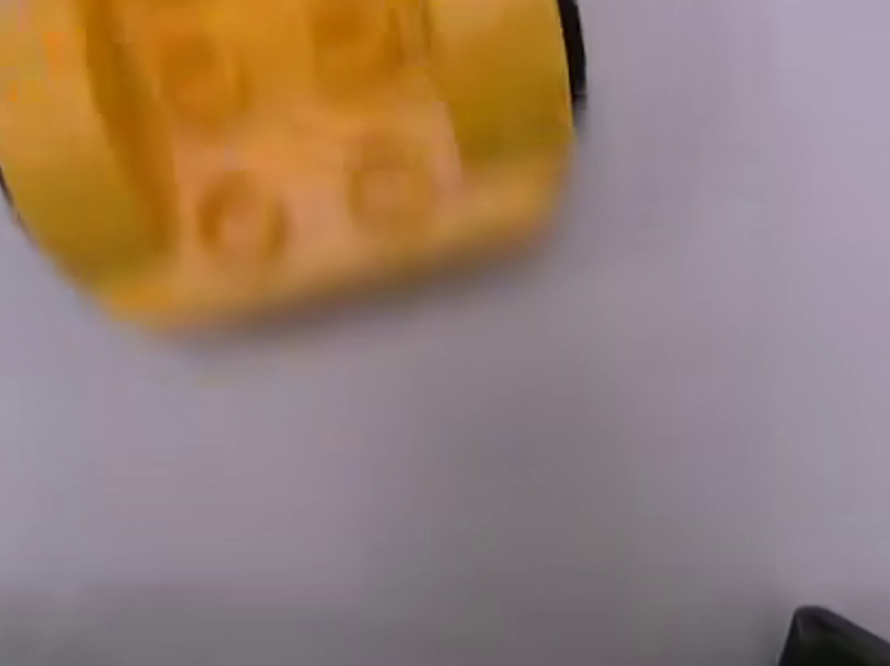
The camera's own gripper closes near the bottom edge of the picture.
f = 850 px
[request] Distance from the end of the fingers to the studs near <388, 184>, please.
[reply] 2.1 inches.
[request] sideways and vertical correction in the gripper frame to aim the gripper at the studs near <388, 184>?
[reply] Right: 0.1 inches, up: 2.0 inches.
